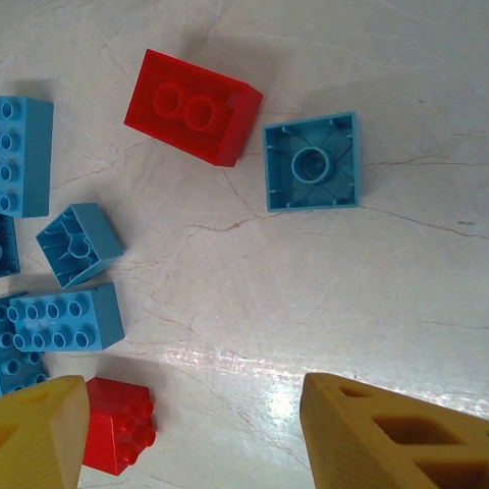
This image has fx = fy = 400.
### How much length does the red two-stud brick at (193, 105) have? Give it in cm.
about 5.1 cm

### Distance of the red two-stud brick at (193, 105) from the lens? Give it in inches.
about 6.2 in

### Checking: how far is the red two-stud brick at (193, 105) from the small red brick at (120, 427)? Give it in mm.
about 150 mm

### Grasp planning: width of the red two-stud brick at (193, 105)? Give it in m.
about 0.032 m

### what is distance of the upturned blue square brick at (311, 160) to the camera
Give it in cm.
about 14.6 cm

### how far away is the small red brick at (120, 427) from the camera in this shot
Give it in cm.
about 19.1 cm

